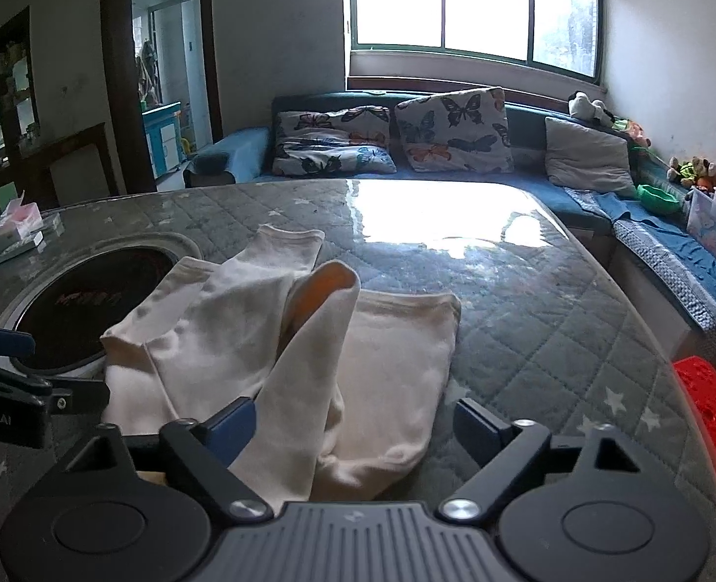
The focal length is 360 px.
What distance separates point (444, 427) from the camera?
0.205 m

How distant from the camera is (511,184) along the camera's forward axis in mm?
1605

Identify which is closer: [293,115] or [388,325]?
[388,325]

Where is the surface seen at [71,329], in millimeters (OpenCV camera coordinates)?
(-294, 33, 287)

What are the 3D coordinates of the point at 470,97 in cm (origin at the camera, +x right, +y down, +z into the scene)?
(58.2, -101.6, 164.0)

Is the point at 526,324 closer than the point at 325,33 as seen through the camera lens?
Yes

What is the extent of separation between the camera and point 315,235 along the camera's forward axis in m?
0.392

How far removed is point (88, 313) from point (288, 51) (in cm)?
196.9

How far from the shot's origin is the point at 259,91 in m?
1.839

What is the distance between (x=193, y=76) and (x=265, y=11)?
2.377m

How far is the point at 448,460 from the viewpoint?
0.609ft

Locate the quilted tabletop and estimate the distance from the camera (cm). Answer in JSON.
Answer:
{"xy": [525, 309], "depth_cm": 29.8}

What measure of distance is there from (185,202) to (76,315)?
0.952ft

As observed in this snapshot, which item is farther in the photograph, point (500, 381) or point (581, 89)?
point (581, 89)

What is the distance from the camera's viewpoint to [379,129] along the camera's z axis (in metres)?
1.760

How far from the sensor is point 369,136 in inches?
69.28

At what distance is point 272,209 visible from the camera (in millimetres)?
488

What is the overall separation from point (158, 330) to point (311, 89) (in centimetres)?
197.2
